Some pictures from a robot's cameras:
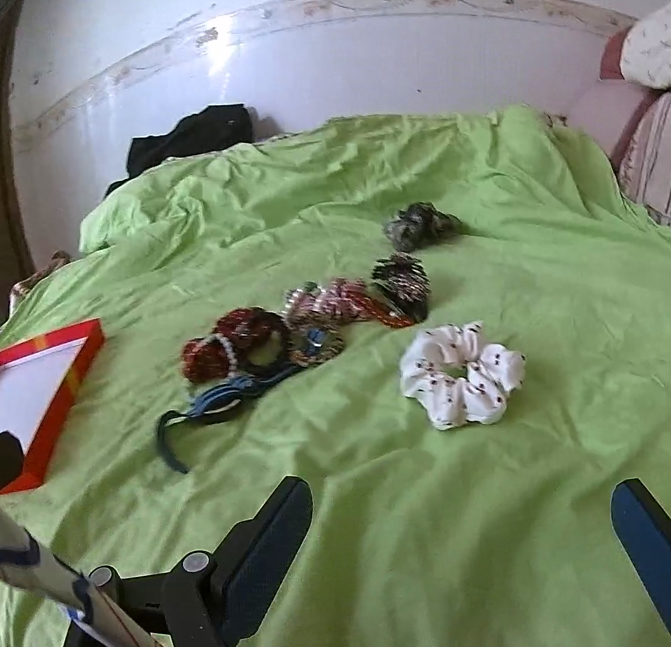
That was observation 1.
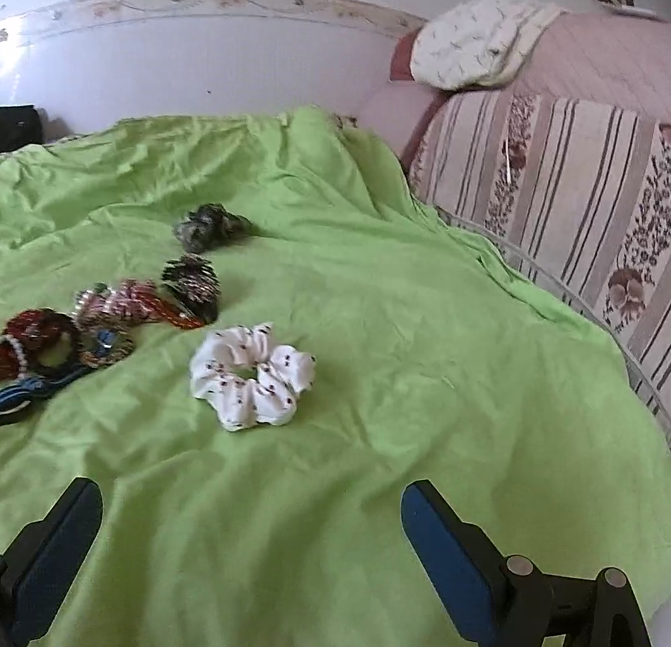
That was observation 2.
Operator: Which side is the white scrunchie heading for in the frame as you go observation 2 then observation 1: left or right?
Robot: Right.
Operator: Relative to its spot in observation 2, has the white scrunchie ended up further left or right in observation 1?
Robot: Right.
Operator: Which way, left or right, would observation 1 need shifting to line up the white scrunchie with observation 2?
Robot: Left.
